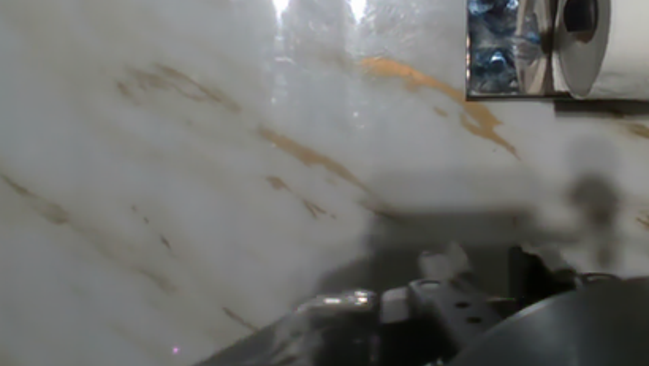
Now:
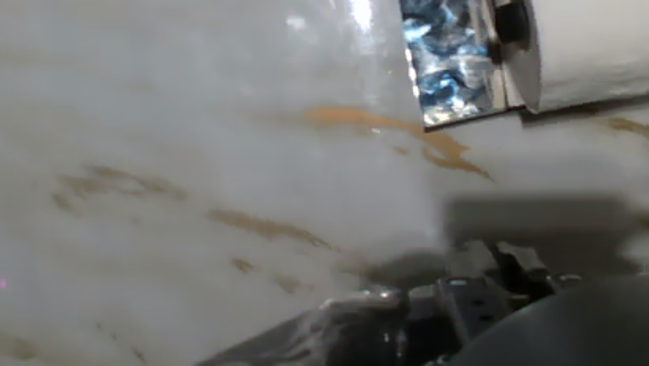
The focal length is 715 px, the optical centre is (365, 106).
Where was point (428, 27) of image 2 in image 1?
[490, 6]
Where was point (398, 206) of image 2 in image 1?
[426, 161]
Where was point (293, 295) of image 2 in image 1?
[317, 220]
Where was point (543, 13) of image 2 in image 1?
[620, 7]
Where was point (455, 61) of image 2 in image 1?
[508, 41]
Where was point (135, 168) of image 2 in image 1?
[197, 76]
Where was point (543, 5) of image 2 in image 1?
[621, 0]
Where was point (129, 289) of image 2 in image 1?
[167, 183]
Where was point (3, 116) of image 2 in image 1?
[86, 2]
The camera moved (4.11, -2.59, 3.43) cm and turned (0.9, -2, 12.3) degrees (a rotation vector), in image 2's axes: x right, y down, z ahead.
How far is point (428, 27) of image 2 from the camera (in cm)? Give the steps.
In image 1: (490, 6)
Lens distortion: small
Corrected for the turn = (490, 6) rotated by (-0.9, 2, -12.3) degrees = (492, -10)
Disparity in x = 492 - 428 = 64 px
Pixels from centre = 492 - 365 = 127 px
Depth = (focal length * move right - pixels from centre * move ahead) / disparity = (715 * 4.11 - 127 * 3.43) / 64 = (2938.65 - 435.61) / 64 = 2503.04 / 64 = 39.1 cm
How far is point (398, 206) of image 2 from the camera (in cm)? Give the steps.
In image 1: (426, 161)
Lens distortion: small
Corrected for the turn = (426, 161) rotated by (-0.9, 2, -12.3) degrees = (463, 155)
Disparity in x = 463 - 398 = 65 px
Pixels from centre = 463 - 365 = 98 px
Depth = (focal length * move right - pixels from centre * move ahead) / disparity = (715 * 4.11 - 98 * 3.43) / 65 = (2938.65 - 336.14) / 65 = 2602.51 / 65 = 40.0 cm
